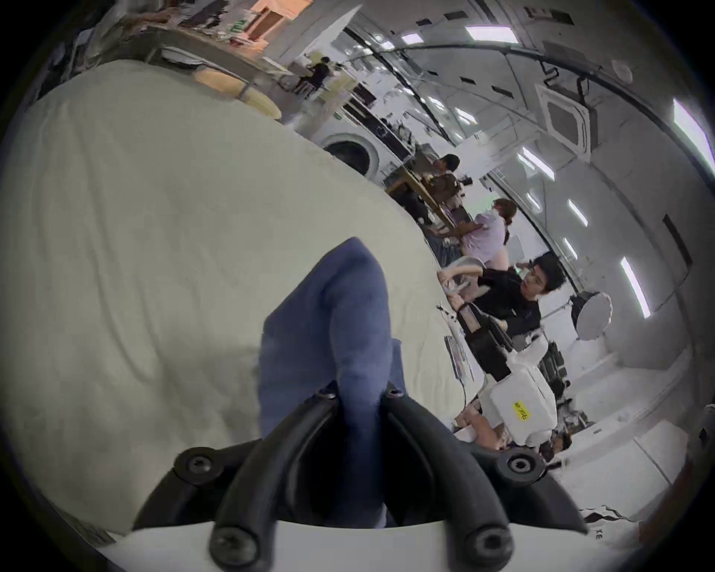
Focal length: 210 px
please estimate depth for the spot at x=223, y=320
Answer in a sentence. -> In this image, the depth of the spot at x=223, y=320 is roughly 22.0 centimeters.
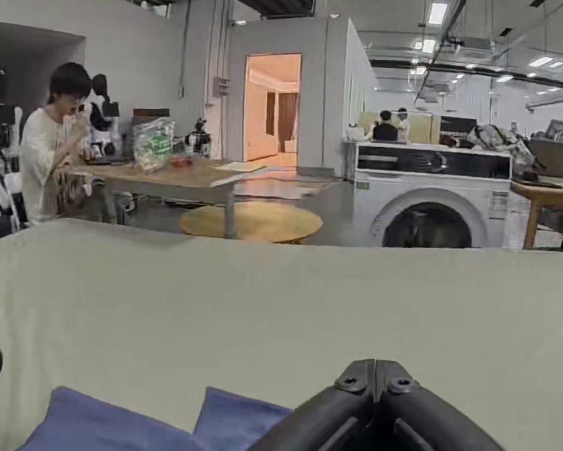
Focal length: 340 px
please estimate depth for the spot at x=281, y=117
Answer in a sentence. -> In this image, the depth of the spot at x=281, y=117 is roughly 667.3 centimeters.
